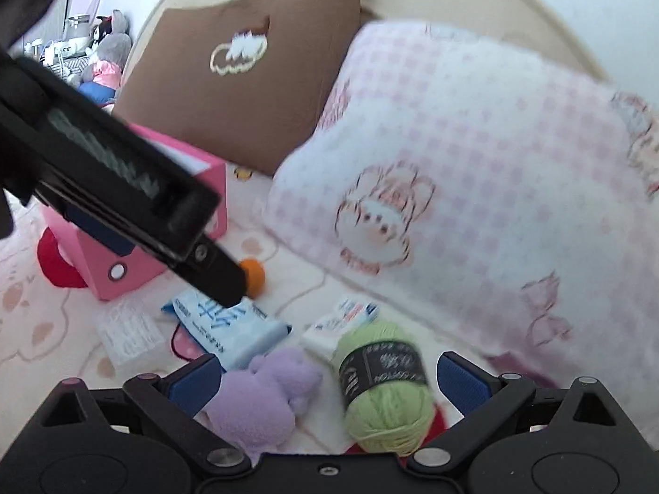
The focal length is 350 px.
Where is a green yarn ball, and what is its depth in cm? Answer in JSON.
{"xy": [383, 389], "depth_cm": 24.1}
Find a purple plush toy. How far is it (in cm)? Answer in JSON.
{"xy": [261, 398], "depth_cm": 26.2}
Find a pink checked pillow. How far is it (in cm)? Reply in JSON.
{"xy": [496, 197], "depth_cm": 34.7}
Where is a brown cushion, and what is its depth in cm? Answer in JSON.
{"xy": [247, 75], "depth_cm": 51.1}
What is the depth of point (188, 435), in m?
0.06
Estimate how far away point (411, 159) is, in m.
0.39
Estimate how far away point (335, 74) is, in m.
0.47
